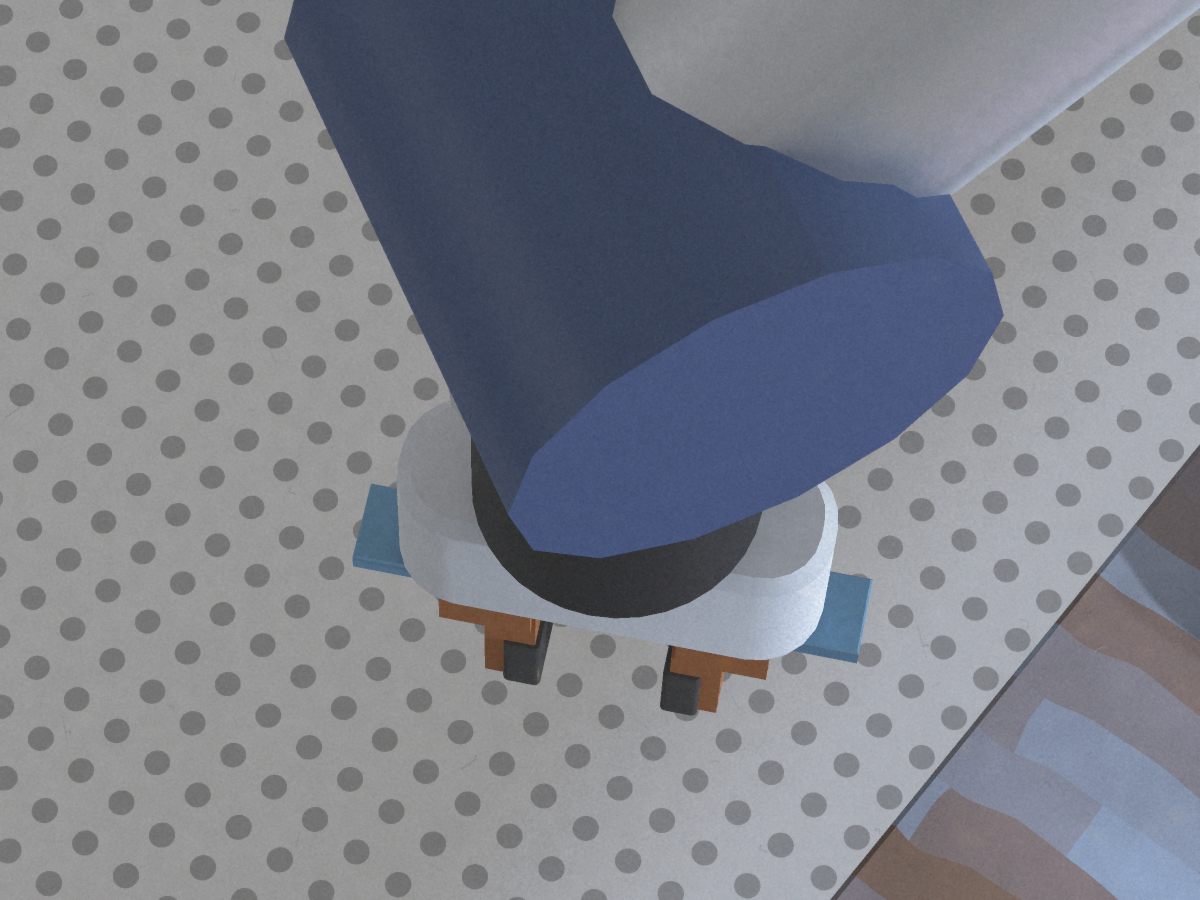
Operator: Tell me the distance from the camera to the surface at <950, 541>.
Robot: 2.30 m
Operator: Tell me the distance from the camera to the surface at <10, 238>.
Robot: 2.38 m
Operator: Tell me the distance from the camera to the surface at <572, 330>.
Robot: 0.71 m
Operator: Tell me the distance from the camera to the surface at <821, 495>.
Robot: 0.90 m
Operator: Tell me the distance from the camera to the surface at <772, 697>.
Robot: 2.26 m
Operator: Tell me the distance from the camera to the surface at <683, 87>.
Robot: 0.72 m
Operator: How far is the surface at <83, 15> from where the picture was taken?
Robot: 2.44 m
